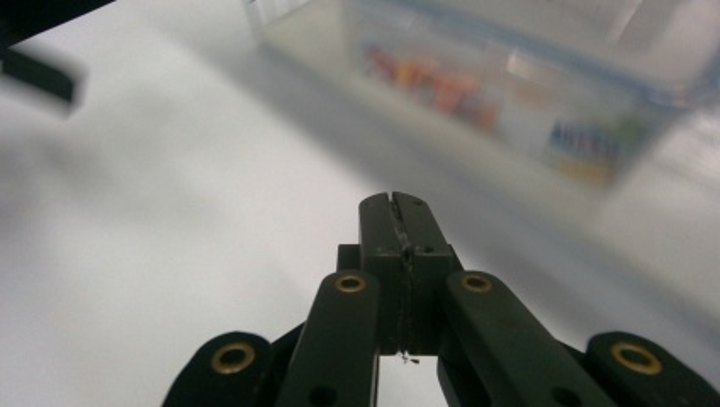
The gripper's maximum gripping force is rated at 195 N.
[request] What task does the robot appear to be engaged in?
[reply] Unclear; the gripper is closed and appears empty
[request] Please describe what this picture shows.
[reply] A closed black robotic gripper with brass-coloured rings at its joints is seen above a pale surface, with a blurred translucent container holding colourful items in the background.
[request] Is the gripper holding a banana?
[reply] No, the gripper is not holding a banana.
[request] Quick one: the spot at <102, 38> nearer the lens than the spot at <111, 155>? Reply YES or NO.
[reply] NO
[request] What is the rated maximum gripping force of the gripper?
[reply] 195 N
